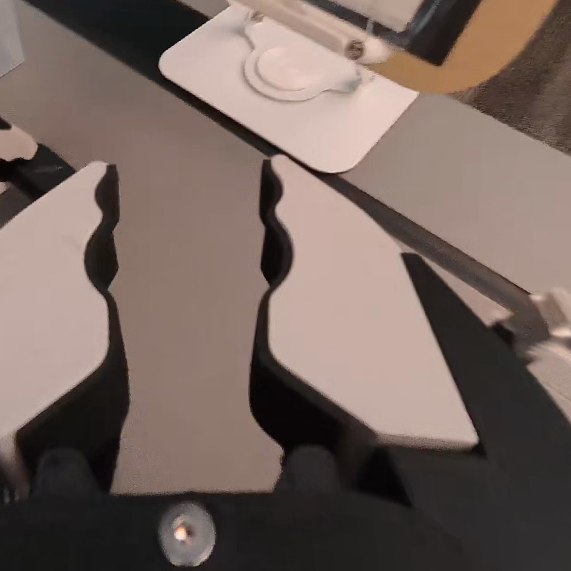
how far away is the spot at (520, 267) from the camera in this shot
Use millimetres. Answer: It's 415 millimetres away.
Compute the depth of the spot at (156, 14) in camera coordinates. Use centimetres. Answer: It's 48.1 centimetres away.
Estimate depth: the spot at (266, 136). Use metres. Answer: The depth is 0.424 metres.
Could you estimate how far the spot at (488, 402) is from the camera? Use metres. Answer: Estimated at 0.078 metres.
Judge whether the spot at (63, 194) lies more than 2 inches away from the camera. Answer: Yes.
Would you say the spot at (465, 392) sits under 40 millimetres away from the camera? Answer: No.
